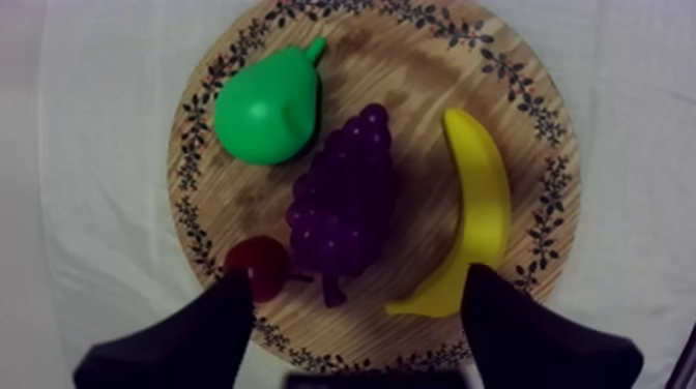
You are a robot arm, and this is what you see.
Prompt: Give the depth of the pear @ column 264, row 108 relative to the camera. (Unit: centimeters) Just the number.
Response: 23.8

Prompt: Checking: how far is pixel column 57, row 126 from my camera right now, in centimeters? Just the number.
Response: 36.3

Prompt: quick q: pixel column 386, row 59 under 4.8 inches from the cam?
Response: no

